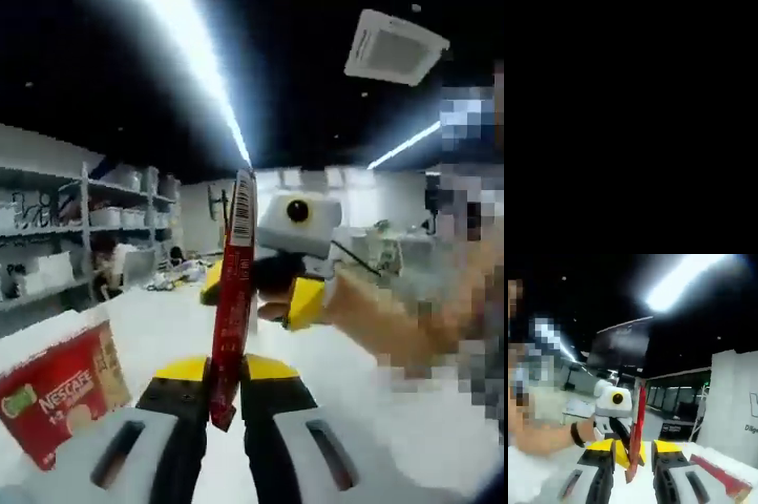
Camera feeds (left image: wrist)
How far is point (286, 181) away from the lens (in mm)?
5337

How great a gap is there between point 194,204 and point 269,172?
203.2 cm

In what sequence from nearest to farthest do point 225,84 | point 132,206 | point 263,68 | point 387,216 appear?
point 263,68, point 225,84, point 132,206, point 387,216

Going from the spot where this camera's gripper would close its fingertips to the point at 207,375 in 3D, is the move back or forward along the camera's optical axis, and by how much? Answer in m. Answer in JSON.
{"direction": "back", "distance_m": 0.035}

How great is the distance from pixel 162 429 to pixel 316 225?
0.215 meters

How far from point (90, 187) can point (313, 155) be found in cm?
428.4

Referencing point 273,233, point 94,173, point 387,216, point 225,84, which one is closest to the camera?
point 273,233

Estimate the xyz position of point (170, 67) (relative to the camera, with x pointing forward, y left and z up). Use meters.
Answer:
(1.433, 0.711, 1.737)

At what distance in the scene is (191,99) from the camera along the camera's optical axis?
6.921 feet

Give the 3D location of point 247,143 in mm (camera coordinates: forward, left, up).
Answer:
(3669, 56, 1956)

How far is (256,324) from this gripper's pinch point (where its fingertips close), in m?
0.525

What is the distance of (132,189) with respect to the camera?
8.924 ft

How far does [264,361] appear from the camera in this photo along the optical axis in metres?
0.098

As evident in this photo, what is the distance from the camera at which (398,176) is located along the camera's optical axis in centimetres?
466.2

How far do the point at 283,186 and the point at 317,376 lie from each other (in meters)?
5.365

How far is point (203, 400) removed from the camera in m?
0.068

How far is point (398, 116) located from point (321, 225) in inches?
144.78

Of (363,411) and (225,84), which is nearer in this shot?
(363,411)

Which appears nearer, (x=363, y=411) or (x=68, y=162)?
(x=363, y=411)

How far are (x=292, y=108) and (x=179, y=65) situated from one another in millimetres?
1651

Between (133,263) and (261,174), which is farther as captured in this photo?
(261,174)

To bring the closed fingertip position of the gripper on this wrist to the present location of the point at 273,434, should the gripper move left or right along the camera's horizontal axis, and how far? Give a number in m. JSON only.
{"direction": "right", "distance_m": 0.021}

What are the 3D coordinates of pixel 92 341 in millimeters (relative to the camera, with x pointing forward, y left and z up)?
(241, 227, -132)

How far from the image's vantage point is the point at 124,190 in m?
2.525

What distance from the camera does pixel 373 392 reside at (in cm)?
29.1

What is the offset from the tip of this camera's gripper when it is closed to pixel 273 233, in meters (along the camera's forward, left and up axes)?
(0.113, -0.036, 0.070)

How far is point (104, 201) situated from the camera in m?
2.700
